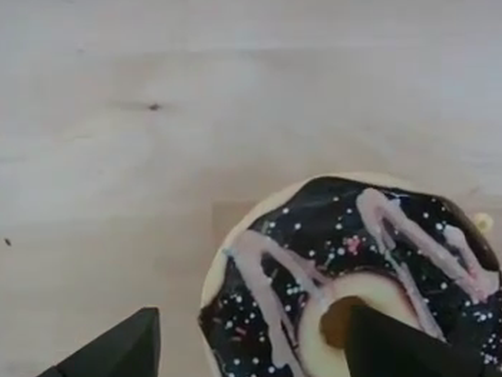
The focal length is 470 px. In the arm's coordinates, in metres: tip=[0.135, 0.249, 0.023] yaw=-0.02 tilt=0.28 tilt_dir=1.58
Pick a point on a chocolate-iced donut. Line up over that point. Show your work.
Chocolate-iced donut: at (349, 320)
Spot straight below the gripper: (254, 315)
Error right in the image ≈ 0.020 m
Error up in the image ≈ 0.002 m
Image right, in the arm's axes = (cos(yaw), sin(yaw)) = (cos(-0.02), sin(-0.02)) = (1.000, -0.020)
Image up, in the arm's axes = (-sin(yaw), cos(yaw)) = (0.020, 1.000)
Move = error right * image right + error up * image up = 0.020 * (1.000, -0.020) + 0.002 * (0.020, 1.000) = (0.020, 0.002) m
New position = tip + move = (0.135, 0.249) + (0.020, 0.002) = (0.155, 0.251) m
Length of the move = sqrt(0.020^2 + 0.002^2) = 0.02010 m
Lined up before the move (within 0.02 m)? 0.02010 >= 0.02, so no
